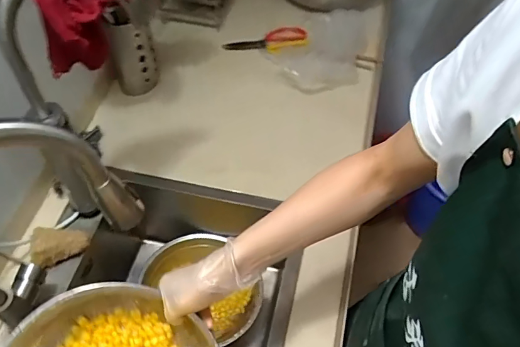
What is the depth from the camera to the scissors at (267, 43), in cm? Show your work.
Edge pixels: (224, 49), (307, 32)
Physical span across the line of sight ≈ 20.3 cm
Apparent span = √((307 − 224)² + (49 − 32)²) = 85 px
Focal length ≈ 440 px
Distance from the camera = focal length × physical span ÷ apparent span = 440 × 20.3 ÷ 85 = 105.1 cm
